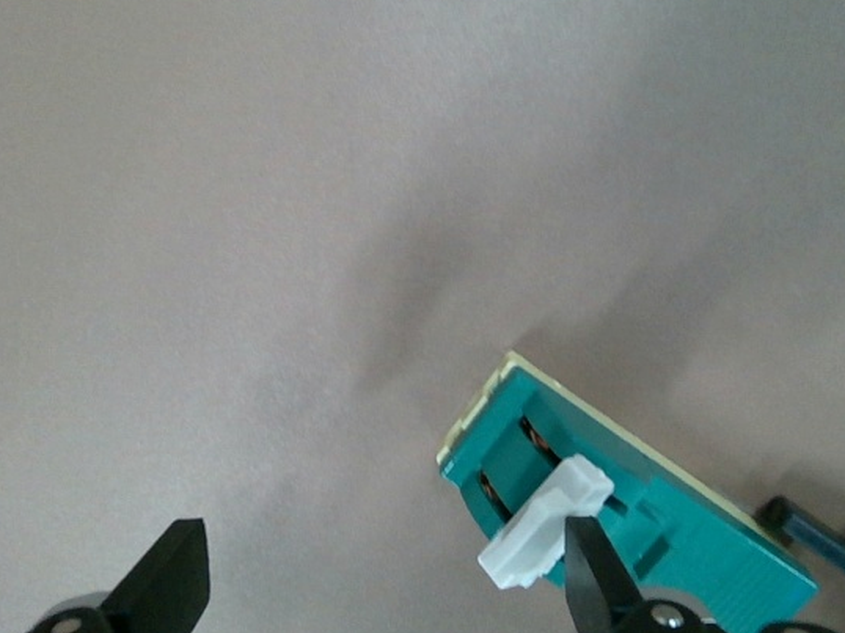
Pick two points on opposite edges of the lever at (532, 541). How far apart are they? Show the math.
True size ≈ 4.3 cm
Edges: (494, 584), (598, 469)
Size in the image = √((598 − 494)² + (584 − 469)²) = 155 px
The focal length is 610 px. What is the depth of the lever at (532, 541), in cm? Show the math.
Depth = focal length × true size / size in the image = 610 × 4.3 / 155 = 16.9 cm
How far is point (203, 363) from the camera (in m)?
0.22
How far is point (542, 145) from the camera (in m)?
0.20
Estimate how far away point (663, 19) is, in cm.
19.0
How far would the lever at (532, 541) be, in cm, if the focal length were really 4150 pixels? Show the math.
Depth = focal length × true size / size in the image = 4150 × 4.3 / 155 = 115.1 cm
